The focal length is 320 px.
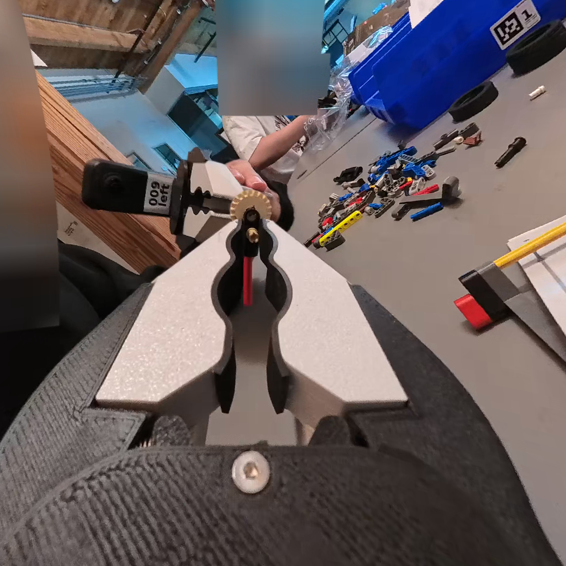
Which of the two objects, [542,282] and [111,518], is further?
[542,282]

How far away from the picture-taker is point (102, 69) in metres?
4.078

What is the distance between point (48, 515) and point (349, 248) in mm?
296

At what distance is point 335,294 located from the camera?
0.307ft

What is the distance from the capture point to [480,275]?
0.514ft

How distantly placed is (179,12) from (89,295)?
5.609 m

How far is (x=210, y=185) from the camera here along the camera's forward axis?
212mm

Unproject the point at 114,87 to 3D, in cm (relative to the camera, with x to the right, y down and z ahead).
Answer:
(-245.6, -285.9, 410.0)

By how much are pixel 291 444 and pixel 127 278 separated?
355mm

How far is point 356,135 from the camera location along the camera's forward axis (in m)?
0.684

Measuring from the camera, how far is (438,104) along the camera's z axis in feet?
1.291

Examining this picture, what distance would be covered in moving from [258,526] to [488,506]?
0.120ft

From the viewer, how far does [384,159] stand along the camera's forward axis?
0.408 meters

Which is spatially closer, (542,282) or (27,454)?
(27,454)

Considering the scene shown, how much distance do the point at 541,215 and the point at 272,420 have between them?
195 mm

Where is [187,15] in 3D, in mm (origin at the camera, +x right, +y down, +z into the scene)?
(-1421, -3989, 4177)

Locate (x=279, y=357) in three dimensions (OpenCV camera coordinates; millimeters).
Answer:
(-1, 16, 75)

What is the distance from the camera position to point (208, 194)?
218mm

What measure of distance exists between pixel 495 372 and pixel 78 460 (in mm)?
149

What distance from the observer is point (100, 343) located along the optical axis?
0.073 m
